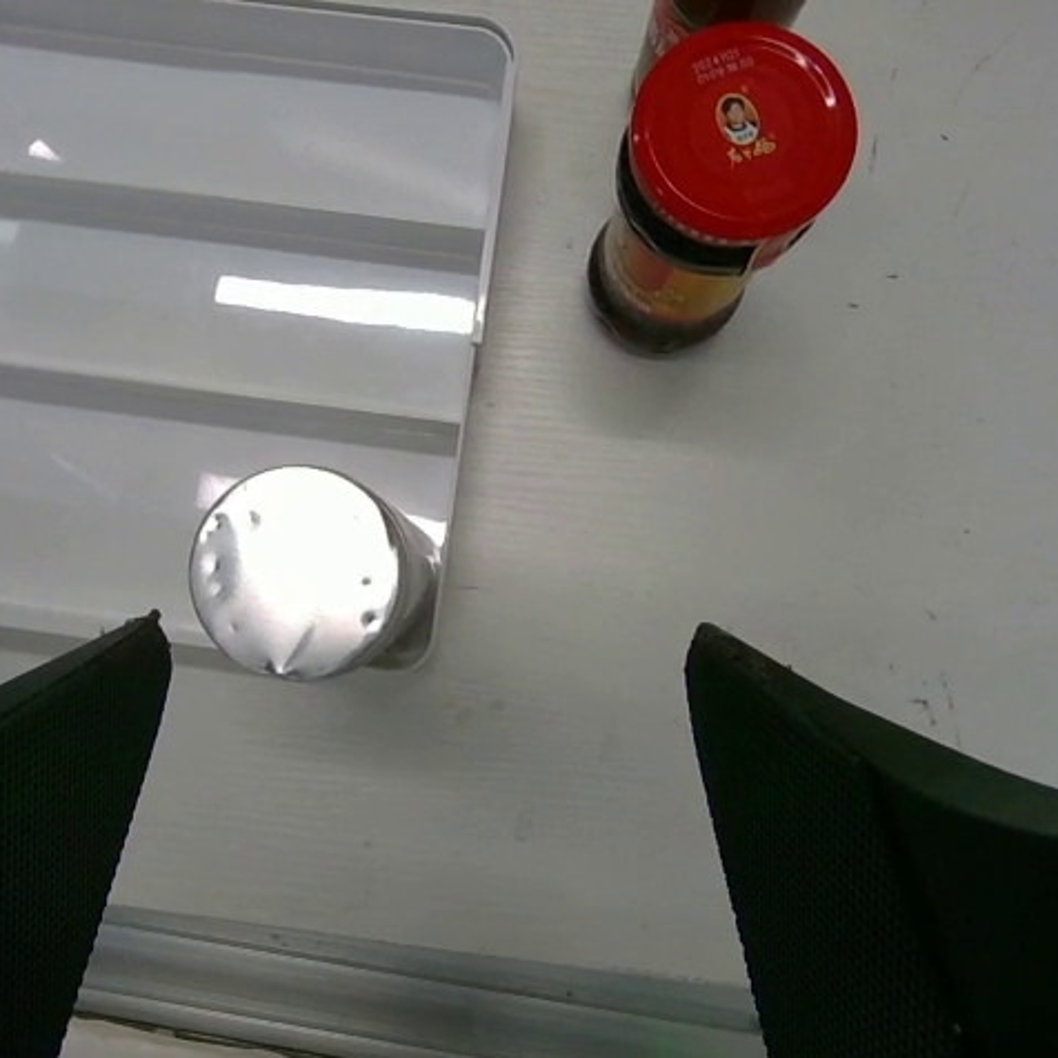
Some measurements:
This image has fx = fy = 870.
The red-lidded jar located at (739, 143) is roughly 2.3 in across.
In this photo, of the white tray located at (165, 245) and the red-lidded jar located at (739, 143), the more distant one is the white tray.
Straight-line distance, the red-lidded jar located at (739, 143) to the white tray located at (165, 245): 9.9 in.
